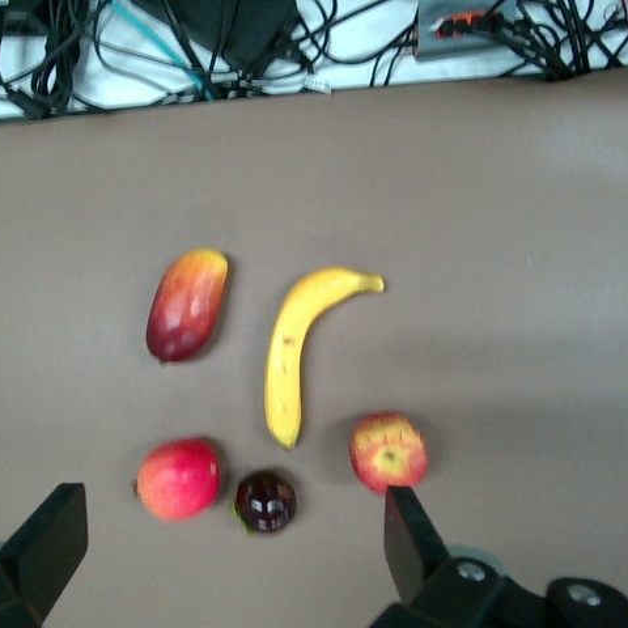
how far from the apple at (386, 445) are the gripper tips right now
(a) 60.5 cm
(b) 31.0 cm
(b) 31.0 cm
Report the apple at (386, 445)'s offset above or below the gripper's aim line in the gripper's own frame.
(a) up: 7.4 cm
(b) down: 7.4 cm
(b) down: 7.4 cm
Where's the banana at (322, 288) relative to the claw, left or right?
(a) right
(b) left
(a) right
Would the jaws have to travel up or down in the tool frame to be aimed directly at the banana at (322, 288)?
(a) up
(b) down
(a) up
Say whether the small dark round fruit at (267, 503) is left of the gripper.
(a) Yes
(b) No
(b) No
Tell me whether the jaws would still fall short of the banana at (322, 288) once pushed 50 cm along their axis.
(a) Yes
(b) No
(b) No
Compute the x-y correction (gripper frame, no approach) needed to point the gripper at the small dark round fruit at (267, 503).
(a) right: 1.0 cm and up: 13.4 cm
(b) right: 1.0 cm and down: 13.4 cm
(b) right: 1.0 cm and down: 13.4 cm
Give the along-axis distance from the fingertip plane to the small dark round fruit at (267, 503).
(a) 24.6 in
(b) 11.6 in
(b) 11.6 in
